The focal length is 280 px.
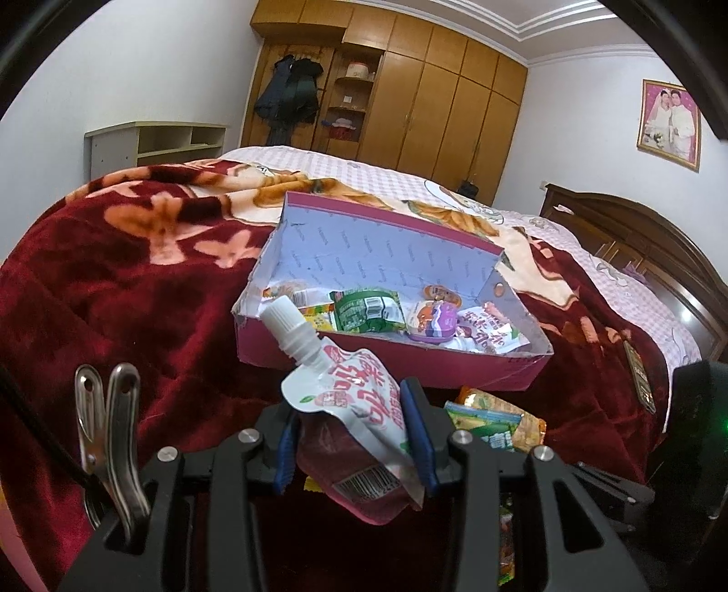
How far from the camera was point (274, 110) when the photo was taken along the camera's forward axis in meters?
2.452

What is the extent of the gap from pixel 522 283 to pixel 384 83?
266.0 cm

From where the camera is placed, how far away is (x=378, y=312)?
249 mm

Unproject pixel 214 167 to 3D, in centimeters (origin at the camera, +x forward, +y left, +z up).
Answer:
(55.9, 33.5, 35.2)

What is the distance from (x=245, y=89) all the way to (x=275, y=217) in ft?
10.401

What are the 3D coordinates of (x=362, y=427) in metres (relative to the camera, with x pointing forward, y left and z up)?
(0.083, -0.003, -0.037)

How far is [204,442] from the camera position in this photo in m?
0.138

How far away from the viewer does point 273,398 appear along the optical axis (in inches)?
7.05

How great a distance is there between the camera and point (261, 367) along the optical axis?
7.70 inches

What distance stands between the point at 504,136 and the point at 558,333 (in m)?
3.095

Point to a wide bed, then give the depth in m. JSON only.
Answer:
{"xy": [113, 283], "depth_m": 0.190}

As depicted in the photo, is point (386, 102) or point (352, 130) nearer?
point (386, 102)

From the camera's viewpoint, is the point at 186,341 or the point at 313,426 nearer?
the point at 313,426

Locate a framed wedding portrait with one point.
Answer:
(669, 122)

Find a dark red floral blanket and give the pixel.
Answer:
[91, 318]

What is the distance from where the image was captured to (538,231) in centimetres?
99.1

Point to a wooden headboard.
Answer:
[637,227]

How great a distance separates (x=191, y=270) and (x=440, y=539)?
12.36 inches

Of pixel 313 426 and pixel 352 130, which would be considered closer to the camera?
pixel 313 426

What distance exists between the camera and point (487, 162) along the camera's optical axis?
2482mm

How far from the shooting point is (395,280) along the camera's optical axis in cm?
34.6
